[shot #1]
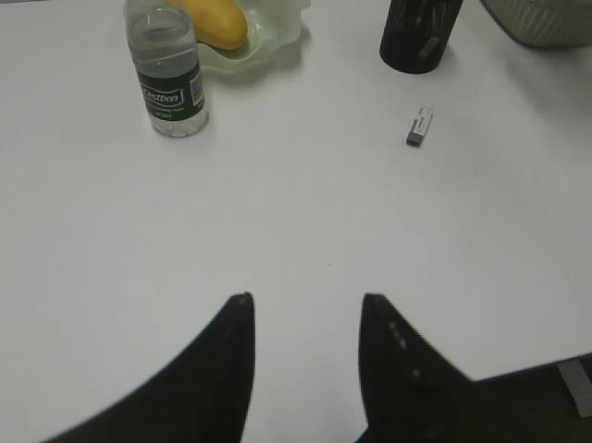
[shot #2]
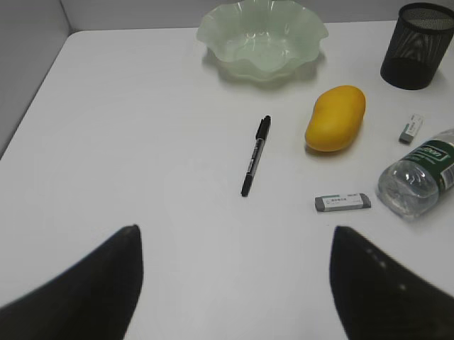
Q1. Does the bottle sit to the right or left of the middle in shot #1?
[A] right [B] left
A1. [B] left

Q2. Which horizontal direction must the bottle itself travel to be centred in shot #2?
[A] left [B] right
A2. [A] left

